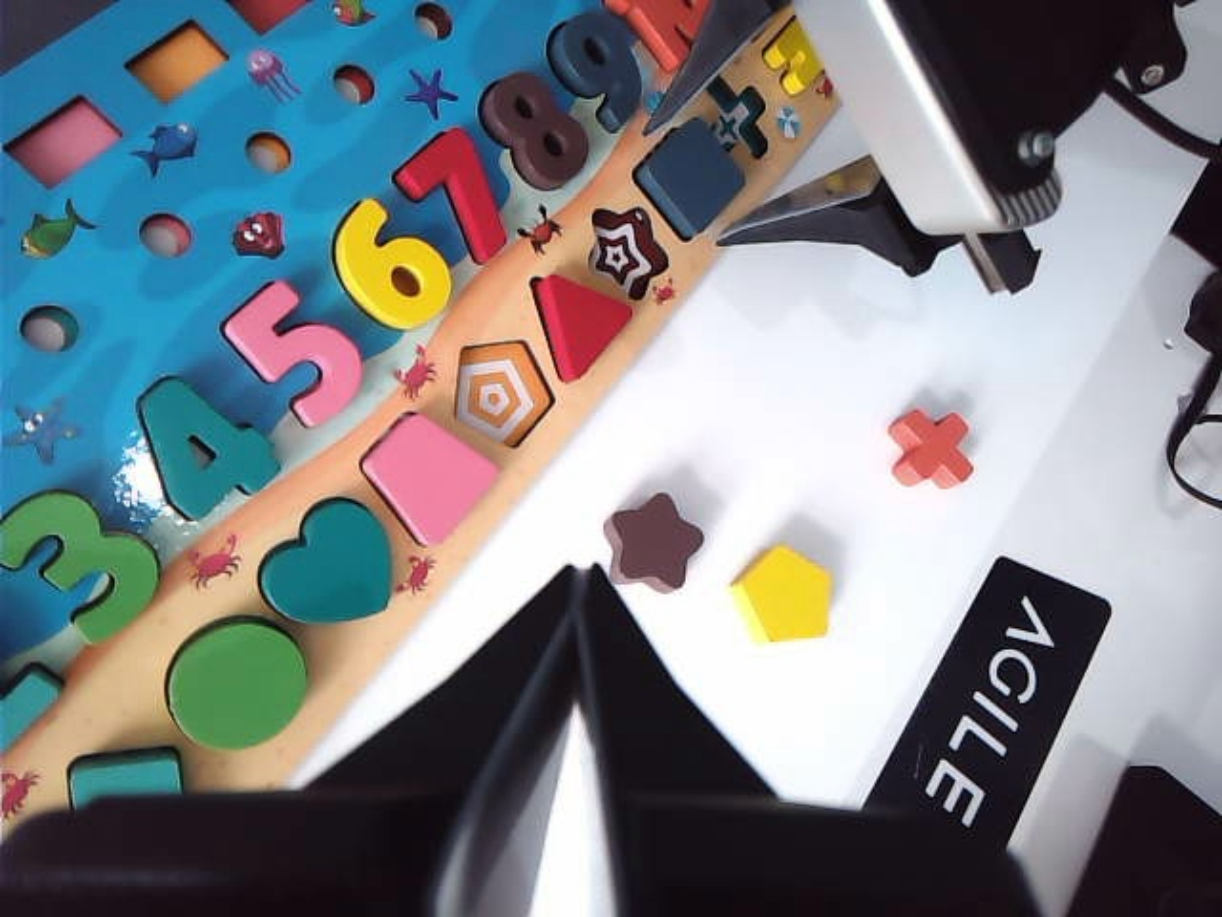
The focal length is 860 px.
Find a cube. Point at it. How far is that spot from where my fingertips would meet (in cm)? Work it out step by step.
Where the fingertips would meet: pixel (589, 591), depth: about 13.7 cm
Cube: pixel (688, 176), depth: about 32.7 cm
Ahead = object depth - fingertip depth = 32.7 - 13.7 = 19.0 cm
Right of the fingertips: about 3.0 cm
Down from the fingertips: about -12.8 cm
Straight-line distance = sqrt(ahead^2 + right^2 + down^2) = sqrt(19.0^2 + 3.0^2 + (-12.8)^2) = 23.1 cm
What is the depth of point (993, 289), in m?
0.292
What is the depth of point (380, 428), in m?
0.266
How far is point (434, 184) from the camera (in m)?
0.276
